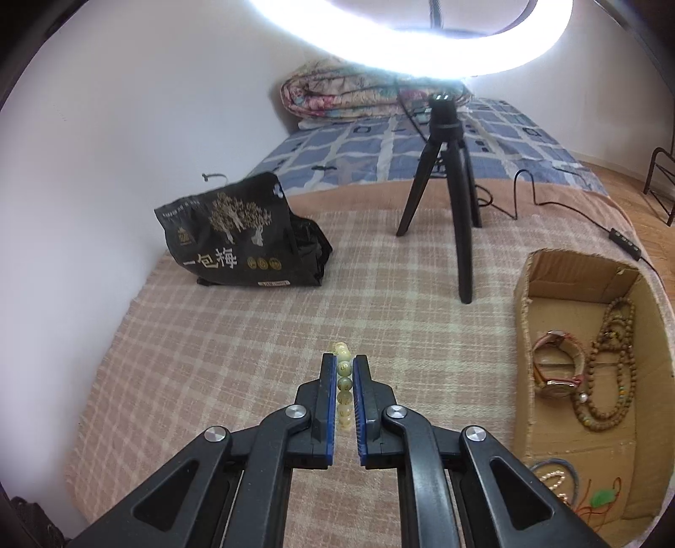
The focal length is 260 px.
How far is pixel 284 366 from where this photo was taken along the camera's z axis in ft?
0.843

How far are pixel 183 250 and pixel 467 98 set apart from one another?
3.331 ft

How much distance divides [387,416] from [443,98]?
0.756 feet

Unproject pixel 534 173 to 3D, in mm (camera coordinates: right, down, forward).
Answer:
(406, -251, 385)

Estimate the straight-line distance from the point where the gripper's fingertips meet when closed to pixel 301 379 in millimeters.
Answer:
129

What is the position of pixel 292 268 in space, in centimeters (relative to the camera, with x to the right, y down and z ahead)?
(-5.4, -2.8, 29.1)

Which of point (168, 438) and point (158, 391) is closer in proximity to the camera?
point (168, 438)

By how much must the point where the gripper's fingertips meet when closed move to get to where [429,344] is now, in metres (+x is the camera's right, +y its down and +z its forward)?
(0.083, 0.012, 0.101)

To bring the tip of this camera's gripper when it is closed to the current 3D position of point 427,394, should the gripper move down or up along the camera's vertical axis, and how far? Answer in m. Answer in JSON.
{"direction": "down", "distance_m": 0.051}

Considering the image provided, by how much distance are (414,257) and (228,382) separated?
10.35 inches

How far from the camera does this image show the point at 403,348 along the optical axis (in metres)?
0.235

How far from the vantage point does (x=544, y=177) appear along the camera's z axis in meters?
0.369

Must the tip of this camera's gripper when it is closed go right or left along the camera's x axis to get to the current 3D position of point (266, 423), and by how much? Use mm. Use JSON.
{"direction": "left", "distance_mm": 24}

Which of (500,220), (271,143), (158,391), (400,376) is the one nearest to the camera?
(400,376)

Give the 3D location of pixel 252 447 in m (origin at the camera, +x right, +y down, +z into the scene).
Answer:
(-0.025, 0.043, 0.061)

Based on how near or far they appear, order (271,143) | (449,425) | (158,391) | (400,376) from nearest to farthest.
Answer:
(449,425), (400,376), (158,391), (271,143)

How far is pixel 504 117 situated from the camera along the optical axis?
0.664 meters

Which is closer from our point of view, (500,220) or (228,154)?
(500,220)

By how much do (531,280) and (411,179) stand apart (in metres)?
0.326

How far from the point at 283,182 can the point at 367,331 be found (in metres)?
0.477

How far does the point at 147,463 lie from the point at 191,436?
0.097m

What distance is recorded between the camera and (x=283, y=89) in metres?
0.750

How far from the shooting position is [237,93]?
0.632 metres

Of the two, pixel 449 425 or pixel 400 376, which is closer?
pixel 449 425

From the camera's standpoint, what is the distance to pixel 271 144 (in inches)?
33.87

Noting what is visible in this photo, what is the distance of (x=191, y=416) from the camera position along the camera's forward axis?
0.239 metres

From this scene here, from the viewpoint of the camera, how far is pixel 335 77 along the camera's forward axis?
71.4 cm
